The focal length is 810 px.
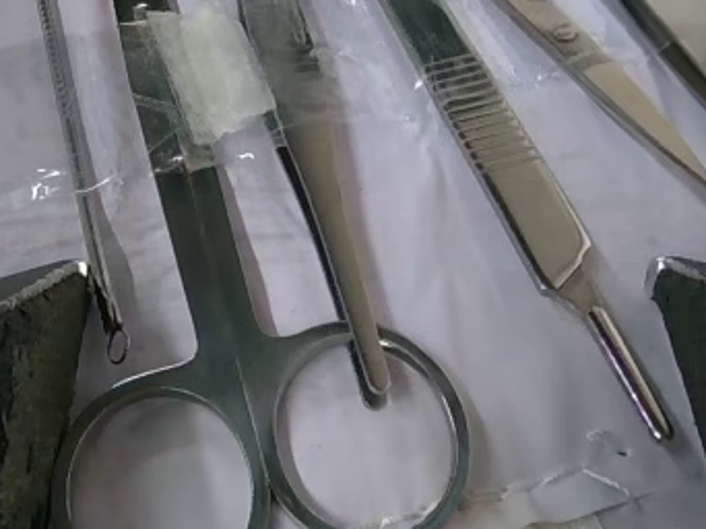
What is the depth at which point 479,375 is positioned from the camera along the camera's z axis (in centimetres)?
10.0

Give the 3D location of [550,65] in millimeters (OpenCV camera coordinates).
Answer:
(31, -32, 131)

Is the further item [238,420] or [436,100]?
[436,100]

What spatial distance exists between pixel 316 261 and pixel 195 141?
1.01 inches

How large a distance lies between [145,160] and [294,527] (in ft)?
0.18

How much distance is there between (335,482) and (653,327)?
0.149ft

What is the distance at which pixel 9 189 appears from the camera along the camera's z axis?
0.11 meters

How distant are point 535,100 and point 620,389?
0.05 metres

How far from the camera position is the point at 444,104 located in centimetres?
12.3

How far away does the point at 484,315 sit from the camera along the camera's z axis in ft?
0.34

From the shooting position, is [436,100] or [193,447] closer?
[193,447]

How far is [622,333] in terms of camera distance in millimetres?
104

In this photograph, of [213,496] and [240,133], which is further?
[240,133]

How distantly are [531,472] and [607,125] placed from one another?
0.06 meters

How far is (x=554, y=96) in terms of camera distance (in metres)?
0.13

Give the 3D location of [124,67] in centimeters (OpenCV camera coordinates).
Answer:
(-3.5, -3.1, 12.2)

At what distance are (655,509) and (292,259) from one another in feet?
0.17

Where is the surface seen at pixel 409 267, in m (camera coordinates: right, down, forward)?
(0.007, 0.000, 0.107)

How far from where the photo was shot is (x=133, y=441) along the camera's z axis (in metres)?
0.09

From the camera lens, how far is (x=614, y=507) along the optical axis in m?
0.09

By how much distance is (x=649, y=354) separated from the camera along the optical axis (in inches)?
4.07
